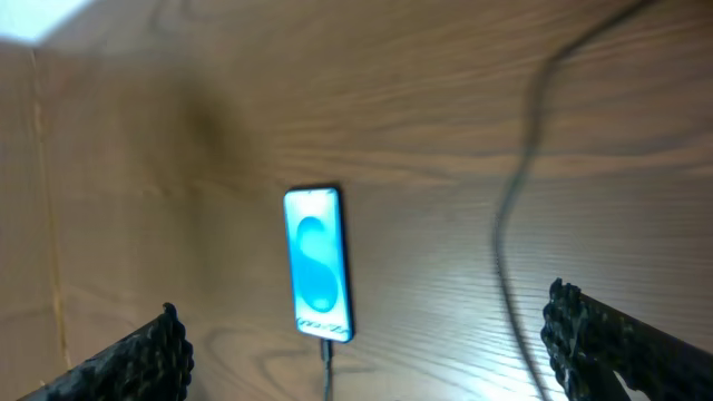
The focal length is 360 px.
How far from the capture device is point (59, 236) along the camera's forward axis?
2.704ft

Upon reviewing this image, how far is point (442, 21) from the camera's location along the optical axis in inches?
11.30

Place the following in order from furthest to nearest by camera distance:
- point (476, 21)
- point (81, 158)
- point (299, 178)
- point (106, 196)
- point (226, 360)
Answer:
point (81, 158) > point (106, 196) > point (226, 360) > point (299, 178) > point (476, 21)

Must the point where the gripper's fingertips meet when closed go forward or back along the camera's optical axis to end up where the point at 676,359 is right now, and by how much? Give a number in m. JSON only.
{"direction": "back", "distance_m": 0.034}

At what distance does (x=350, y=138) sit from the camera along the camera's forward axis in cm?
34.7

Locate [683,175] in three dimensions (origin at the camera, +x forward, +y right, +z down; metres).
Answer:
(0.214, 0.198, -0.014)

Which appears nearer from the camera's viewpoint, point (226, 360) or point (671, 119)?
point (671, 119)

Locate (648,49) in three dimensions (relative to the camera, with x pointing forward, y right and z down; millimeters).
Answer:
(218, 180, -91)

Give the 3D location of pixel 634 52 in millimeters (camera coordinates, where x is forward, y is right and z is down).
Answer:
(222, 174, -91)

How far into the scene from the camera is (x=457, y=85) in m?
0.285

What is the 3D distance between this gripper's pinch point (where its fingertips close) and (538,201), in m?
0.215

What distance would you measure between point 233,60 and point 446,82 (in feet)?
0.883

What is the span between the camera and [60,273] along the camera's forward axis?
0.841 metres

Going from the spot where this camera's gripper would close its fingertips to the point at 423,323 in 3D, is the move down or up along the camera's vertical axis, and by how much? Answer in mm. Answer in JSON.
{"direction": "down", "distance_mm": 76}

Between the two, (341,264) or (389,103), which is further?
(341,264)

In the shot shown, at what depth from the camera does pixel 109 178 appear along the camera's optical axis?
64.9 cm

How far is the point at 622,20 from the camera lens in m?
0.224

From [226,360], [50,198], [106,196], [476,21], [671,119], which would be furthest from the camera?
[50,198]

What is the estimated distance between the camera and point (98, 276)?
2.352 feet

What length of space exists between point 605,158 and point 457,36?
13.9cm

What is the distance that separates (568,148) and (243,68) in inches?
13.73

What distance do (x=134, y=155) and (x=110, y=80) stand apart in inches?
5.70

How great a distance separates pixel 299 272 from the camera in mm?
391

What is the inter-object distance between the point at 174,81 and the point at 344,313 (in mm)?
396

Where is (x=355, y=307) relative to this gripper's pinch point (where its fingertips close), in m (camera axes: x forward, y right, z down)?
(0.266, 0.003, 0.074)

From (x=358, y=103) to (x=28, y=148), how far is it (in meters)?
0.876

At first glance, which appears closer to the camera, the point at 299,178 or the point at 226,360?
the point at 299,178
